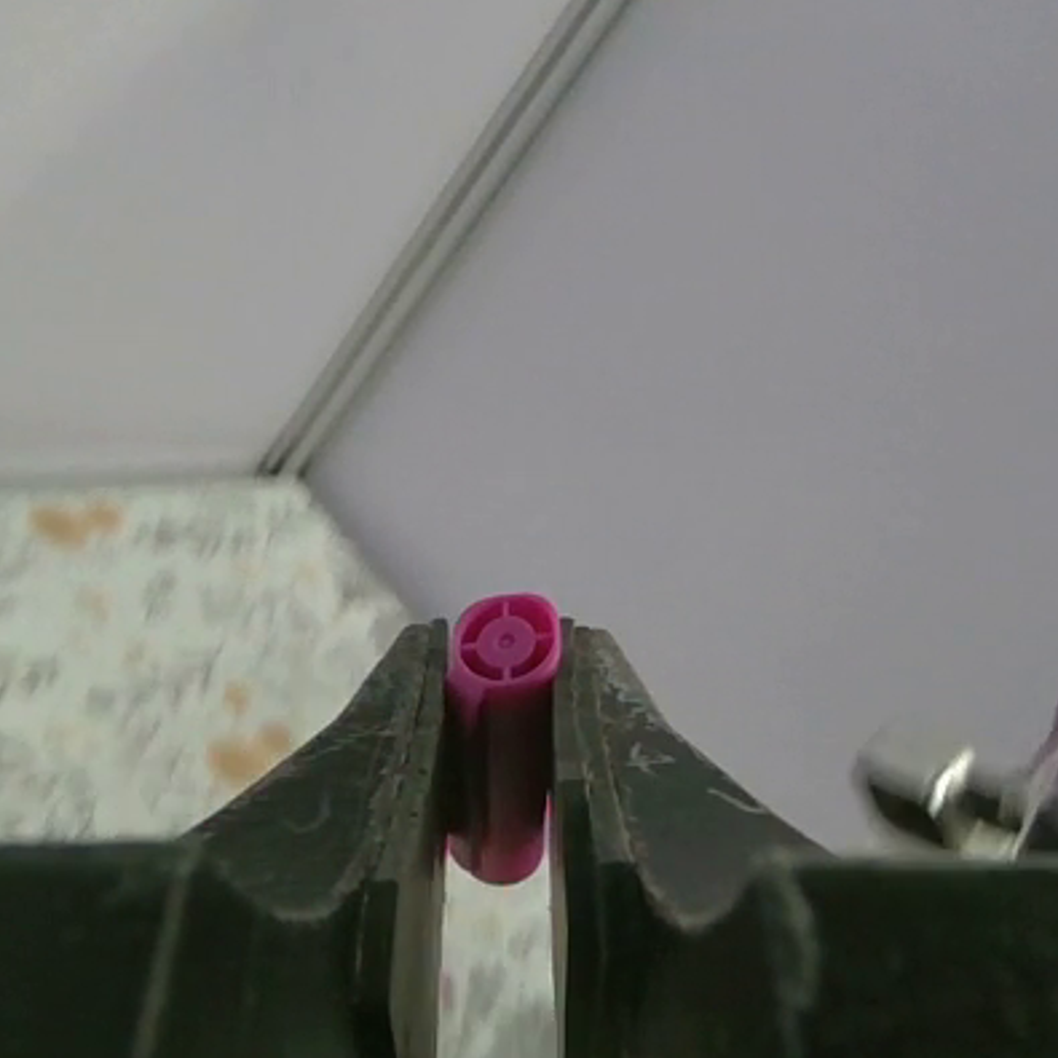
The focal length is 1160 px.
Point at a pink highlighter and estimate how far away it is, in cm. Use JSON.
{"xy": [504, 654], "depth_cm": 12.8}
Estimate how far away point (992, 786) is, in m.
0.42
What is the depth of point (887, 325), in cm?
74.6
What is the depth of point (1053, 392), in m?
0.70
